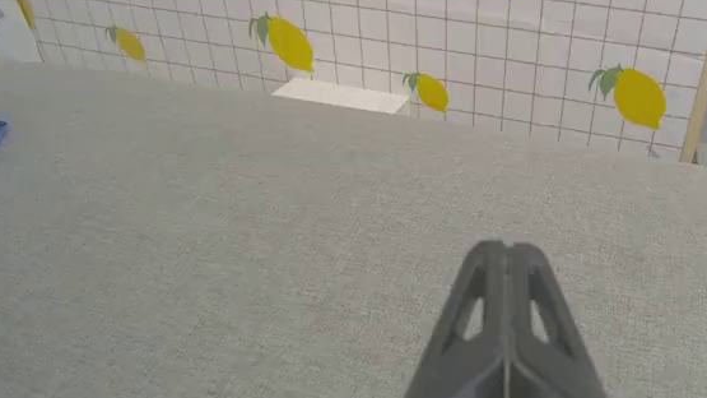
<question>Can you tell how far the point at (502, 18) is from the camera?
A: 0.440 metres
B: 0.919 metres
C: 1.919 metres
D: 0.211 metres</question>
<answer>B</answer>
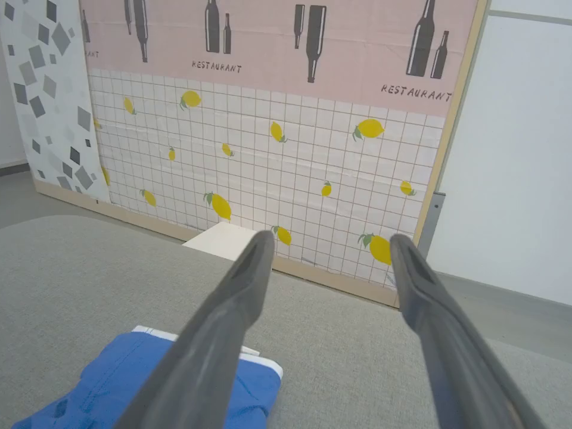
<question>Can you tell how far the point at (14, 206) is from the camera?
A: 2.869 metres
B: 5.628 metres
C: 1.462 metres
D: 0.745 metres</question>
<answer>C</answer>
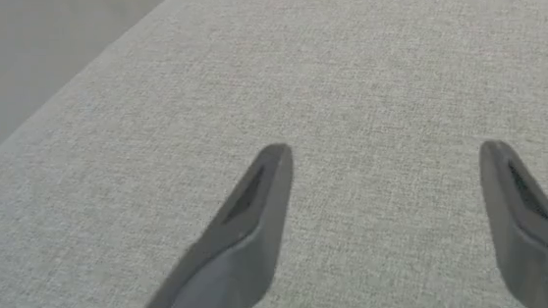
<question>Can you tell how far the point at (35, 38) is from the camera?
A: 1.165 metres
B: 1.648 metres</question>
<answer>A</answer>
